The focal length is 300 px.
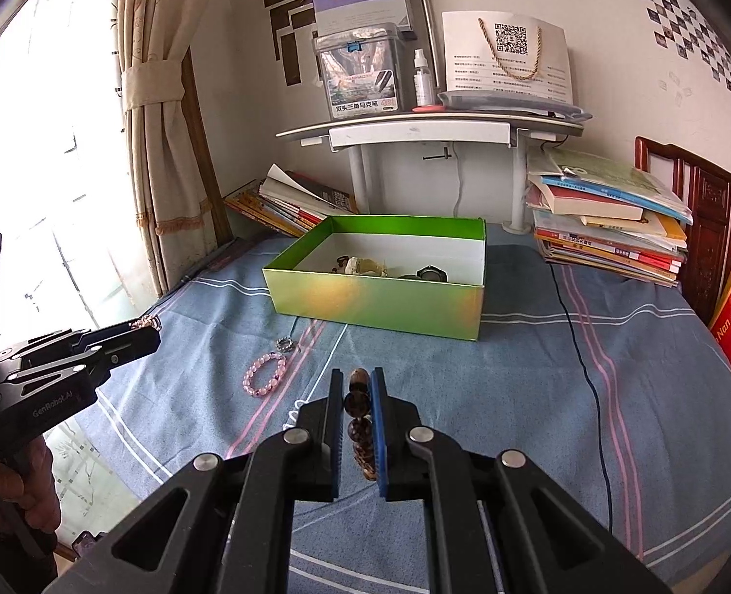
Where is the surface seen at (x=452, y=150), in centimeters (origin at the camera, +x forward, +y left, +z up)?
(57.9, -19.2, 32.0)

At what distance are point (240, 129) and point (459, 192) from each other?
57.1cm

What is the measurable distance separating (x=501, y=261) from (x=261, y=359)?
39.1cm

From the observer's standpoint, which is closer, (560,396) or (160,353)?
(560,396)

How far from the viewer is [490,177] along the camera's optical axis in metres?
0.589

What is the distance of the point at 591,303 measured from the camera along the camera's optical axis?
33.5cm

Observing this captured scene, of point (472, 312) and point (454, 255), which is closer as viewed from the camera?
point (472, 312)

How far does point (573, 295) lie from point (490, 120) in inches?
10.49

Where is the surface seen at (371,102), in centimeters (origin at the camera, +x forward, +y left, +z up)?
(44.7, -1.2, 34.3)

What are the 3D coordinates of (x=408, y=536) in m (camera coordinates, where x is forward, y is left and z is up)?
(0.161, -0.032, -0.170)

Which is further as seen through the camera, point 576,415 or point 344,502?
point 576,415

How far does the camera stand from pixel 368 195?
0.657 m

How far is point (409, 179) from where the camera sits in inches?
25.79

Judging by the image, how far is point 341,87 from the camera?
1.452 feet

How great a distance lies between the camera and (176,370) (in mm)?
334

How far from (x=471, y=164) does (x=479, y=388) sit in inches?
20.29

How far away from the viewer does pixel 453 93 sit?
0.345 metres

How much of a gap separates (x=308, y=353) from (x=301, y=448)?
0.279m

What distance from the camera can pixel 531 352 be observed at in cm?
29.1

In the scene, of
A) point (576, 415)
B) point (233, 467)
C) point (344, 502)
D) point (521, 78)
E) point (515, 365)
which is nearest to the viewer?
point (233, 467)

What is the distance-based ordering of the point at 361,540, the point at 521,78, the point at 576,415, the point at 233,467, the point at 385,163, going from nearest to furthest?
the point at 233,467 → the point at 361,540 → the point at 576,415 → the point at 521,78 → the point at 385,163

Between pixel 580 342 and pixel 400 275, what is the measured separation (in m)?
0.285

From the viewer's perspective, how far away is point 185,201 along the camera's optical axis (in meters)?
0.499
